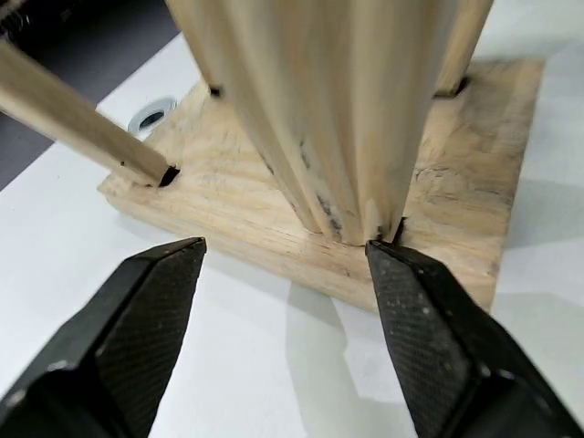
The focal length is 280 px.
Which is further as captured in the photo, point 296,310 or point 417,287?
point 296,310

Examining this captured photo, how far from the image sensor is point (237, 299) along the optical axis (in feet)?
0.48

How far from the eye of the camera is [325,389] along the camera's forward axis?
11.5 centimetres

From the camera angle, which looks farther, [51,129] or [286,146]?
[51,129]

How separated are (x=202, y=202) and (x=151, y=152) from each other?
0.198ft

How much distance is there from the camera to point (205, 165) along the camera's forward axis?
0.19 meters

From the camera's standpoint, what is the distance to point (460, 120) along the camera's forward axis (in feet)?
0.45

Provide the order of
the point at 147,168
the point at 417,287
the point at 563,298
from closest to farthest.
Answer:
the point at 417,287, the point at 563,298, the point at 147,168

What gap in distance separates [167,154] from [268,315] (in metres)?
0.15

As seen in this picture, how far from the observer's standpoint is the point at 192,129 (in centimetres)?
22.2

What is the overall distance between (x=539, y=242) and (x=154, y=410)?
0.498ft

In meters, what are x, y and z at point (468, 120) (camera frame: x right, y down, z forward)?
(0.086, -0.055, 0.135)

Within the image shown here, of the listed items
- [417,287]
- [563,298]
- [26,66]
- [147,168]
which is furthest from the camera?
[147,168]

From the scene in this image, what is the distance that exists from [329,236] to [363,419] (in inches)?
2.84

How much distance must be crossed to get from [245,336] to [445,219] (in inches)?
4.11

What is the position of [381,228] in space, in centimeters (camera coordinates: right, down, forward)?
(3.2, -0.2, 9.7)

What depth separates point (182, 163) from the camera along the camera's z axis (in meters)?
0.20

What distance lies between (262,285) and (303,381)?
0.05 meters

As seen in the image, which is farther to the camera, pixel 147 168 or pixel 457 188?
pixel 147 168

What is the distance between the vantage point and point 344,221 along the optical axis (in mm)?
97

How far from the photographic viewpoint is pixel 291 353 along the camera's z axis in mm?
126

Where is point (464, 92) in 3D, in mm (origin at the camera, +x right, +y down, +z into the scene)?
(96, -79, 155)

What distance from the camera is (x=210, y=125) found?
216 millimetres
